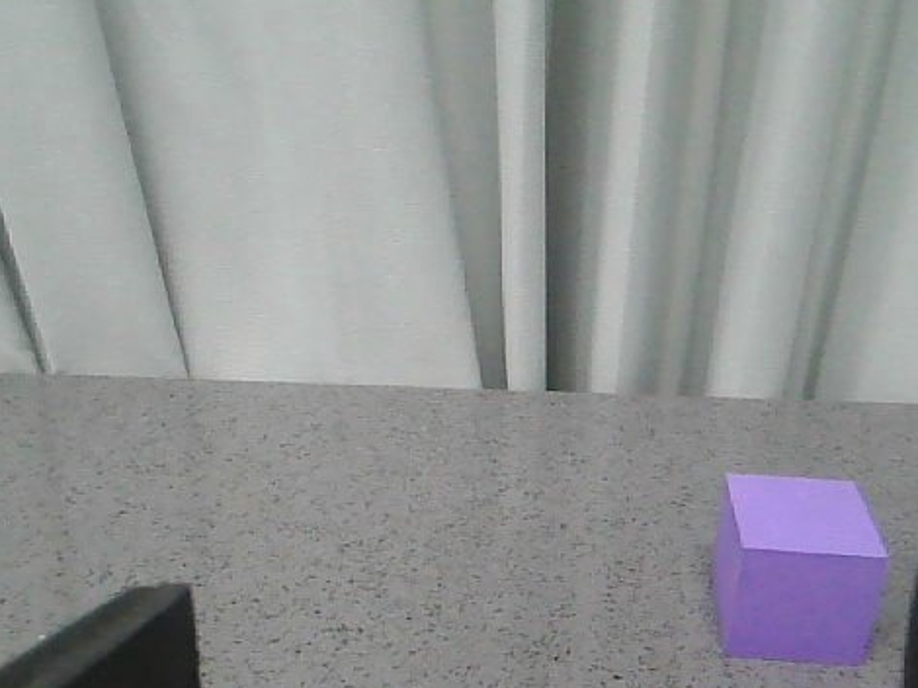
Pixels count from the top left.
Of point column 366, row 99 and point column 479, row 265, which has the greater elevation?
point column 366, row 99
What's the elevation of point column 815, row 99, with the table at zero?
19.5 centimetres
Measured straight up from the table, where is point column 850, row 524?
6.0 centimetres
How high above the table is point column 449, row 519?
0.0 centimetres
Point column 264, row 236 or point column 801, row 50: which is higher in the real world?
point column 801, row 50
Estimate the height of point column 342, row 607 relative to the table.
0.0 centimetres
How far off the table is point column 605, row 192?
13.2 centimetres
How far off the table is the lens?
29.2 centimetres
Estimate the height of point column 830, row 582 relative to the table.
4.6 centimetres
